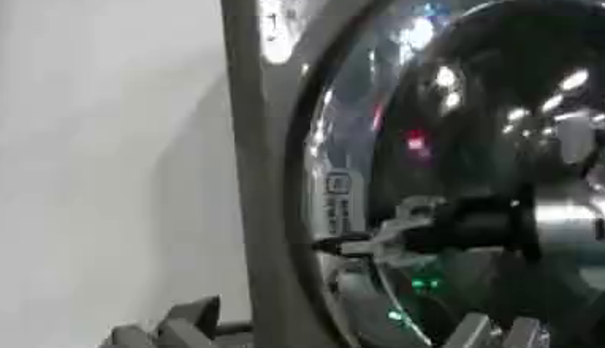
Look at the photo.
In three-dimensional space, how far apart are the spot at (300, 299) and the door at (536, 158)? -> 33.5 centimetres
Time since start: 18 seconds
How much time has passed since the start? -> 18 seconds
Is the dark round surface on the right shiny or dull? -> It is shiny.
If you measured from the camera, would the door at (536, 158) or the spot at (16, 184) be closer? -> The door at (536, 158)
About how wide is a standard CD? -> A standard CD is about 12 centimetres across.
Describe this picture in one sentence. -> A grey panel with a large, round, dark glass part fills the right side, with lights and a gripper mirrored in it, and a plain whitish area is on the left.
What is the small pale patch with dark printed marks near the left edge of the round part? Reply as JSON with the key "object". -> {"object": "label"}
